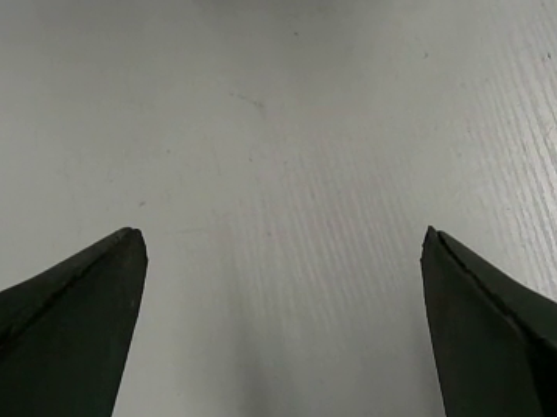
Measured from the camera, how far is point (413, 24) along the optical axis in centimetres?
28.0

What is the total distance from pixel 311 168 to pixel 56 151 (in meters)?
0.150

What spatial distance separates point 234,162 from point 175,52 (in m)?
0.073

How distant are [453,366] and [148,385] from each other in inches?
8.34

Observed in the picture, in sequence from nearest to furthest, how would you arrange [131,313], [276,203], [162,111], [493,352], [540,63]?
[493,352], [131,313], [540,63], [276,203], [162,111]

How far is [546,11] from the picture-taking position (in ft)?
0.849

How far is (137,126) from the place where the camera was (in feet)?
1.070

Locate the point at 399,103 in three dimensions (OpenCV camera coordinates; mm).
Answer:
(56, -49, 277)

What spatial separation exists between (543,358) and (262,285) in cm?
21.6

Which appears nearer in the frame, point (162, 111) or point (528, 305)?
point (528, 305)

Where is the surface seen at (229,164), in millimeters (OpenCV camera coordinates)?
(-24, -22, 303)

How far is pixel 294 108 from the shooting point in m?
0.295

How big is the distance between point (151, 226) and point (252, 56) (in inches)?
3.95

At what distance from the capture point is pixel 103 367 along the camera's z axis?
0.125m

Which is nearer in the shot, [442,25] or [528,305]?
[528,305]

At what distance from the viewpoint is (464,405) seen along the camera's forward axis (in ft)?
0.374

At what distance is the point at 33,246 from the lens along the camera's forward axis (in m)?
0.339

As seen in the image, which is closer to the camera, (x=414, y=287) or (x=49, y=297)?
(x=49, y=297)

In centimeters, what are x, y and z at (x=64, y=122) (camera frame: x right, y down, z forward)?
(-11.9, -4.9, 34.4)

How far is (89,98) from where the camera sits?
34.0 centimetres

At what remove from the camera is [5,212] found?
1.146 feet

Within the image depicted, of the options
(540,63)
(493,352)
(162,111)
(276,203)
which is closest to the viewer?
(493,352)

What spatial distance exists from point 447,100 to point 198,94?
0.127m
